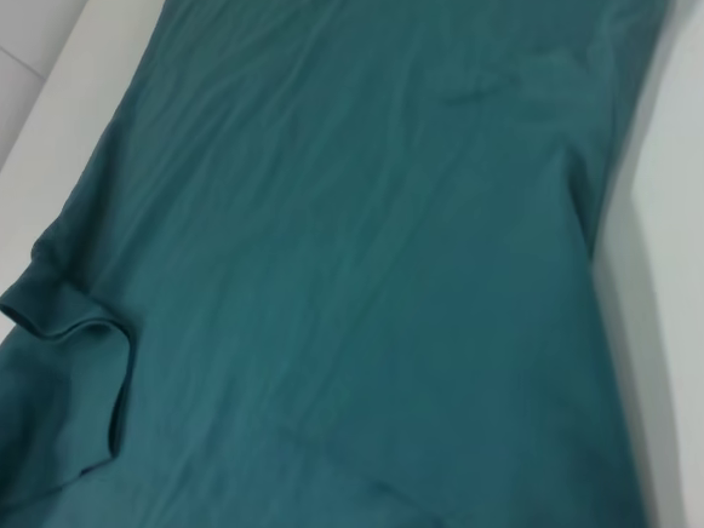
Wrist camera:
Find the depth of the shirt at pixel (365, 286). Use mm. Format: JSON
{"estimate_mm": 342}
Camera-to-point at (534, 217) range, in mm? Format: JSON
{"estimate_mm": 294}
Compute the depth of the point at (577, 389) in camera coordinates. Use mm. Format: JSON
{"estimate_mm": 257}
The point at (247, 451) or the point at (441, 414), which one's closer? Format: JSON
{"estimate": "point at (441, 414)"}
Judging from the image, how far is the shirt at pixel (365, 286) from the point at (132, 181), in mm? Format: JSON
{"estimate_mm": 326}
